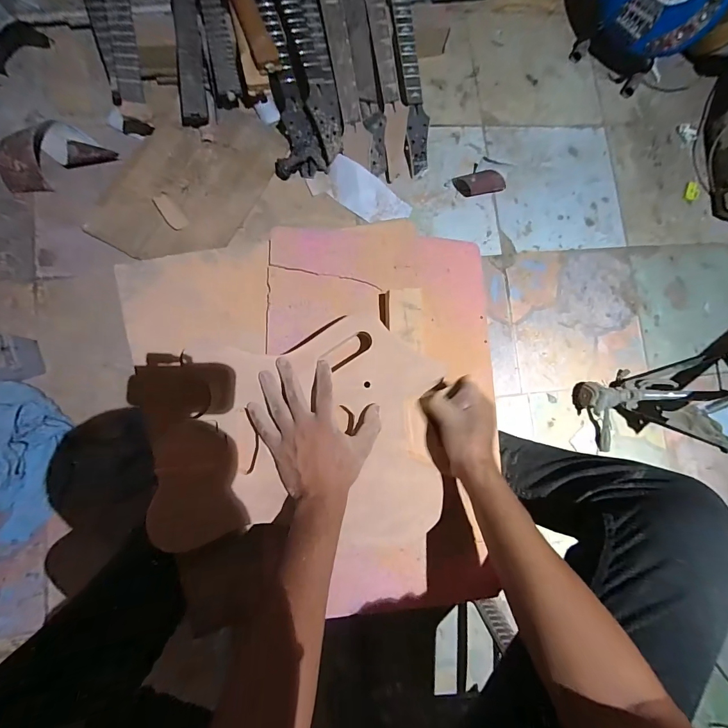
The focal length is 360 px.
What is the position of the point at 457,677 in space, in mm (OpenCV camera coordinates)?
(226, 754, 850)

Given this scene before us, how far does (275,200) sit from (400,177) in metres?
0.345

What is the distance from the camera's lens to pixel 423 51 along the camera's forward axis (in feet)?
3.439

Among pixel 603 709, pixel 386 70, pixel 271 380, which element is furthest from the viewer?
pixel 386 70

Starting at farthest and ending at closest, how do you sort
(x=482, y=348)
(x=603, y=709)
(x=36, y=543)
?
1. (x=36, y=543)
2. (x=482, y=348)
3. (x=603, y=709)

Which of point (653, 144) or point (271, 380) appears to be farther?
point (653, 144)

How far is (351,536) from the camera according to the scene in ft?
1.566

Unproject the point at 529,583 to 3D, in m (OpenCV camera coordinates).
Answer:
(0.159, 0.210, 0.337)

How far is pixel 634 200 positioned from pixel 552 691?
1.235m

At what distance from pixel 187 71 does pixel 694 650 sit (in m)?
1.380

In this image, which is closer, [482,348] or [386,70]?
[482,348]

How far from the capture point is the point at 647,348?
3.289 feet

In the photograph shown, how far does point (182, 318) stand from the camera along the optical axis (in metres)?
0.518

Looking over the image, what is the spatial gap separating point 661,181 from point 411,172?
782mm

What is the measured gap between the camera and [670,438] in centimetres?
97.0

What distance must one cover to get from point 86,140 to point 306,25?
62.0cm

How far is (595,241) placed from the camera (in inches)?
40.87

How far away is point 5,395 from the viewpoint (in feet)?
2.622

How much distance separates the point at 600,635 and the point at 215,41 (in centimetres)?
133.4

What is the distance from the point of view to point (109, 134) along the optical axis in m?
0.927

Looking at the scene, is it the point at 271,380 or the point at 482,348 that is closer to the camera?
the point at 271,380

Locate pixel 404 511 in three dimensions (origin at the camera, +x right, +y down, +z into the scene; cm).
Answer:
(5.4, 19.6, 47.2)

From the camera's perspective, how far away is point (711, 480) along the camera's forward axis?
97.4cm
